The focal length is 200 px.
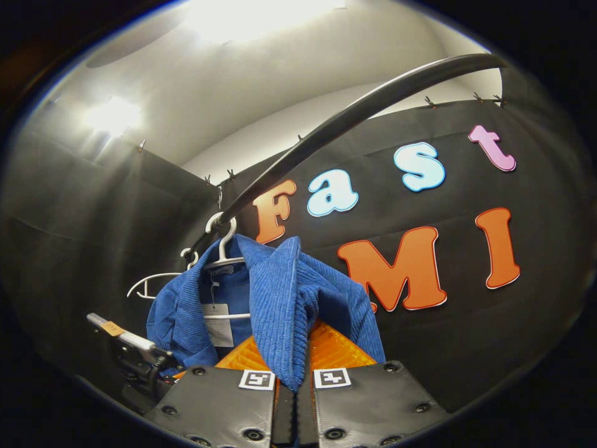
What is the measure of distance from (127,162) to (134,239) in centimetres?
53.5

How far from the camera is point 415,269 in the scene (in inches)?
23.64

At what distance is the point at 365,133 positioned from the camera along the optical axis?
2.996 ft

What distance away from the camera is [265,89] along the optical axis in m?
1.708

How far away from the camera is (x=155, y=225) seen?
88.7cm

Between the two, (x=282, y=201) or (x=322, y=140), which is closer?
(x=322, y=140)

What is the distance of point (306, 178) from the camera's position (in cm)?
102.1

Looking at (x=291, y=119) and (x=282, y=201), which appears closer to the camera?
(x=282, y=201)

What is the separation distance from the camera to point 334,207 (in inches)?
34.40

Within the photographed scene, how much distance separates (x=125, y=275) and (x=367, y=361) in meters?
1.129

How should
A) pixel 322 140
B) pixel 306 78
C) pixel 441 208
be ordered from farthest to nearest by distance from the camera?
pixel 306 78 → pixel 441 208 → pixel 322 140

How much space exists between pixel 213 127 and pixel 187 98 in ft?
1.980

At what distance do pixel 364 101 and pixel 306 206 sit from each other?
84.0cm

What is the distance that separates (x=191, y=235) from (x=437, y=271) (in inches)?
47.56

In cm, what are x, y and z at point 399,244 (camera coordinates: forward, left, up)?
(66.5, -37.2, -8.2)

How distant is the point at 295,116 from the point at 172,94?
142.3 cm

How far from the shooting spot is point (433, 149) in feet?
2.241

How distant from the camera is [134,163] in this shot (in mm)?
845

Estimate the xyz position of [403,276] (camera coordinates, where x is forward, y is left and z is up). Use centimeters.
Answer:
(61.7, -37.6, -20.8)

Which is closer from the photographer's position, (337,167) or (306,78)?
(337,167)

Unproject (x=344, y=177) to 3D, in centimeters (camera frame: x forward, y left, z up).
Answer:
(89.8, -21.5, 24.7)

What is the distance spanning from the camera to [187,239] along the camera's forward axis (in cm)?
100.7

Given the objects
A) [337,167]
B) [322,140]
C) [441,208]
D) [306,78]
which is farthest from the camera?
[306,78]
